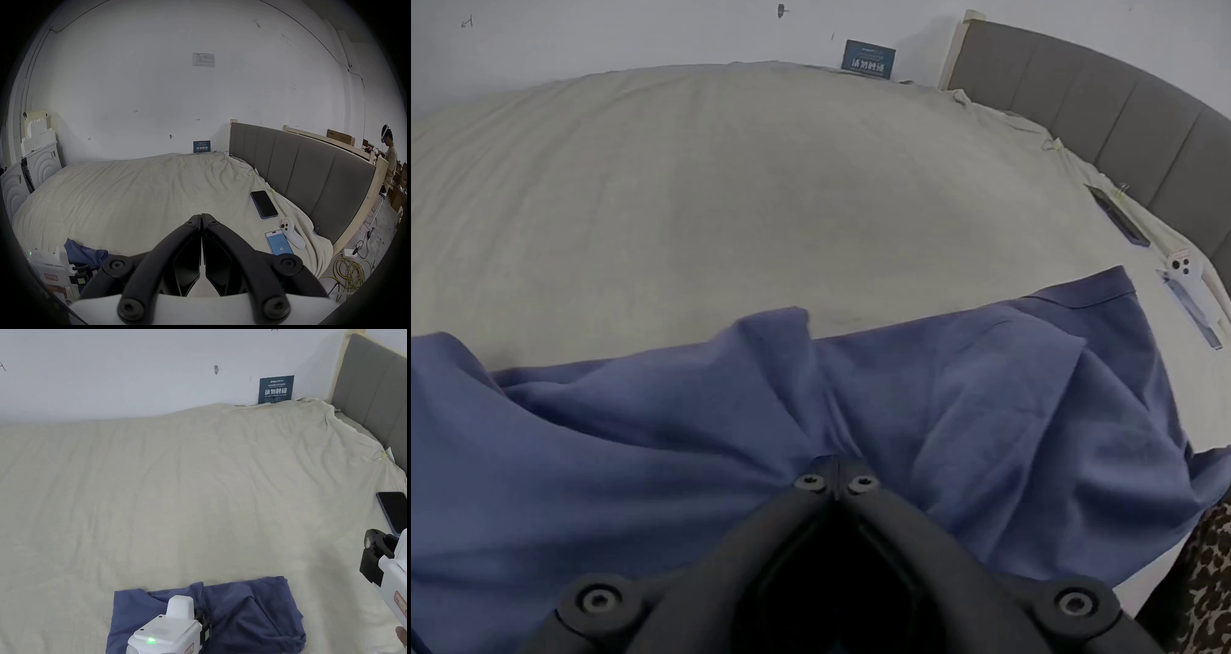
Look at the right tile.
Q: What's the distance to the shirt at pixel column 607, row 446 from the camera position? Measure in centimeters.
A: Approx. 10.6 cm.
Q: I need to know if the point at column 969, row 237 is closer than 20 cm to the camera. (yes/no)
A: No.
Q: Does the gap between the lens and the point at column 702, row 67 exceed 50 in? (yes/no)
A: No.
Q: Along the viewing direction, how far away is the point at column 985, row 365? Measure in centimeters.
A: Approx. 13.4 cm.
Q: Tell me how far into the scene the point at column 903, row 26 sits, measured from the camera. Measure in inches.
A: Approx. 32.1 in.
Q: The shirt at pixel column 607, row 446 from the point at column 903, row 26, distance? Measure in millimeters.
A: Approx. 1281 mm.
